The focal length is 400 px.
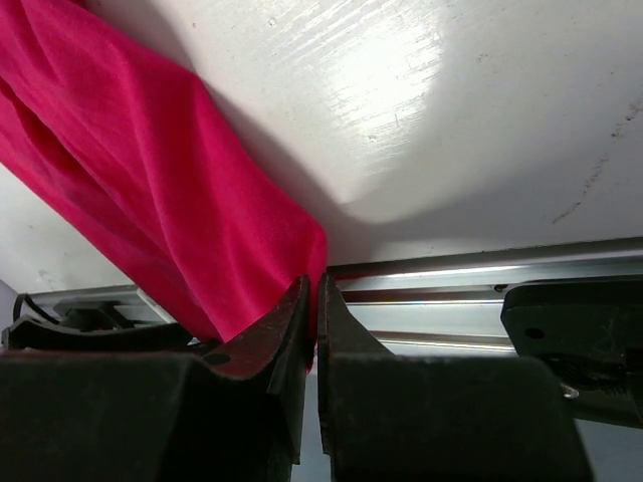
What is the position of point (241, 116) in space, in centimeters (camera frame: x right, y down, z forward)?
(-3.3, -4.6, 14.7)

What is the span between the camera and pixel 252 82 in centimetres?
13.4

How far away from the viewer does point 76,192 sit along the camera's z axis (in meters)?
0.229

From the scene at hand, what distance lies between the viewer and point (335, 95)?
0.123 m

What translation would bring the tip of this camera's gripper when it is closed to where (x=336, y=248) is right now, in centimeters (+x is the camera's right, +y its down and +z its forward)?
(0.8, -1.4, 2.6)

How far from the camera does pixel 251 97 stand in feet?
0.456

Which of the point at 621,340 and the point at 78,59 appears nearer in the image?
the point at 621,340

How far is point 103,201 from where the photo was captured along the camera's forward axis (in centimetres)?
22.9

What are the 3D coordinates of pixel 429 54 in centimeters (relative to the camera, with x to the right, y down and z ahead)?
(2.6, -4.8, 10.2)

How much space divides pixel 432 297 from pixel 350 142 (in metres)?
0.076

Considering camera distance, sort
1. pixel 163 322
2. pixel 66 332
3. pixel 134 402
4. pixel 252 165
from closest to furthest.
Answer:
pixel 134 402
pixel 252 165
pixel 66 332
pixel 163 322

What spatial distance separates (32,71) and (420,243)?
7.38 inches

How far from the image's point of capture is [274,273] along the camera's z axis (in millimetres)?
170

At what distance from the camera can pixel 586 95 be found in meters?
0.092

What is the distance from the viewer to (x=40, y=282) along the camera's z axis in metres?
0.507

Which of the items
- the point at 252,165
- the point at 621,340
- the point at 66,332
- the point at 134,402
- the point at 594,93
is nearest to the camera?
the point at 134,402

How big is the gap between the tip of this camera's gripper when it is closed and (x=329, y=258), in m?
0.036

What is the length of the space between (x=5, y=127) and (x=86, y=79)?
4.58 inches

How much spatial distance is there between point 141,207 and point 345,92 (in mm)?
138

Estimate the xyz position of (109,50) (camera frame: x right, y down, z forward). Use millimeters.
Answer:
(-82, -70, 145)

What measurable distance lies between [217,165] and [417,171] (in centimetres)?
8.2

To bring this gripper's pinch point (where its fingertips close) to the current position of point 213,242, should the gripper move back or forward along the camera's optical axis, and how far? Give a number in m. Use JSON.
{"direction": "forward", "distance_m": 0.037}

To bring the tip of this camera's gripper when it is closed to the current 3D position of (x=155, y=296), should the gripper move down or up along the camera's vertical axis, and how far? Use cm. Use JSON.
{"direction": "down", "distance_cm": 2.4}

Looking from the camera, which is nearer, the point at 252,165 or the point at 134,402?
the point at 134,402

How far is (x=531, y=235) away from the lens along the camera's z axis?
0.125m

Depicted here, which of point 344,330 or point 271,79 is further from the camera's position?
point 271,79

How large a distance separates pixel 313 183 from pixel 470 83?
7.0 cm
